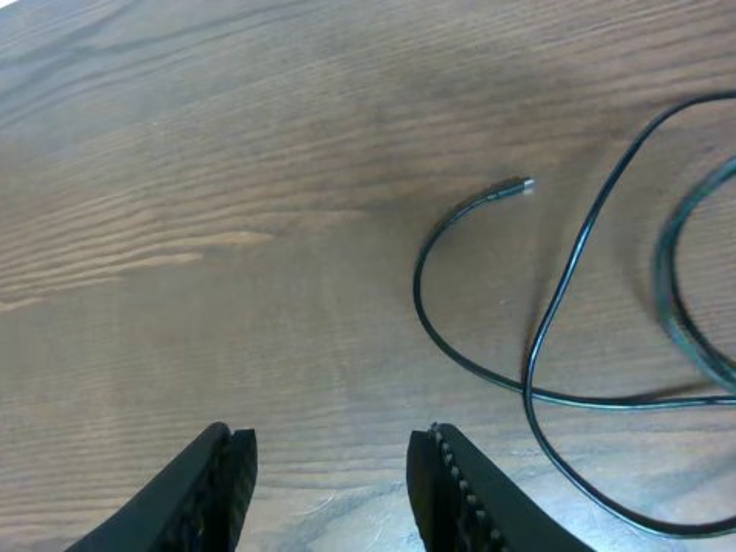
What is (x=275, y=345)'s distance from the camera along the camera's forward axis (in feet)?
1.15

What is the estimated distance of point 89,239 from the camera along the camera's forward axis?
413mm

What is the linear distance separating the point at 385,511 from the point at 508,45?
33.1cm

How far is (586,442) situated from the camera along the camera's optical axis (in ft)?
0.97

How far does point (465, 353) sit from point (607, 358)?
82 millimetres

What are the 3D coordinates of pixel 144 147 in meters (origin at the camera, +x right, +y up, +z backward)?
(-0.196, 0.113, -0.424)

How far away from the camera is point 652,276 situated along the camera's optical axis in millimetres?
309

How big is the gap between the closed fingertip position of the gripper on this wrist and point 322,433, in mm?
245

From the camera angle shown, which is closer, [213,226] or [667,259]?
[667,259]

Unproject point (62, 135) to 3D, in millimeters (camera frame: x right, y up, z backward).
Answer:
(-292, 134, -451)

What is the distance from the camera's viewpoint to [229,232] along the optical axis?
1.255ft

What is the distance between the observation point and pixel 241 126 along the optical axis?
1.328 ft

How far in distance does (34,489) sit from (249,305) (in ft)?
0.74

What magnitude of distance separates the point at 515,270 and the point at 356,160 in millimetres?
140

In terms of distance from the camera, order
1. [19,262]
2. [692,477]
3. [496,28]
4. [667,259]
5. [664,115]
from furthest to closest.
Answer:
[19,262], [496,28], [664,115], [667,259], [692,477]

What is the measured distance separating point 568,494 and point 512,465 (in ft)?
0.11

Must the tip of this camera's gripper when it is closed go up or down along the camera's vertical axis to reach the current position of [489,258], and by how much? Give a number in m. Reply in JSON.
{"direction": "up", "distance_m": 0.045}

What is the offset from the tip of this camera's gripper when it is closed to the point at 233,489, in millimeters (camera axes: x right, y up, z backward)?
(-17, -6, 5)

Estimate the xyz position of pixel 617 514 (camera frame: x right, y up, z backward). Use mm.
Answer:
(137, -132, -283)

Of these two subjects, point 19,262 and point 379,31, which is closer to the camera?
point 379,31

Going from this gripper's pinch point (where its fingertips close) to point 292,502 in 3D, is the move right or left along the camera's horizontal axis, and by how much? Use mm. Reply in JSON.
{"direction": "left", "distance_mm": 42}

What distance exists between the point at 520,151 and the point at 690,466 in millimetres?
212

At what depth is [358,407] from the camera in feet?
1.08

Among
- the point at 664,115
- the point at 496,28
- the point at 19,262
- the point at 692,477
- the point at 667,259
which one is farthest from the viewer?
the point at 19,262

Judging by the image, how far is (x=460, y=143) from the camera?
14.07 inches

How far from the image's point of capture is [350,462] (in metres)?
0.32

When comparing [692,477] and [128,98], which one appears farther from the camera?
[128,98]
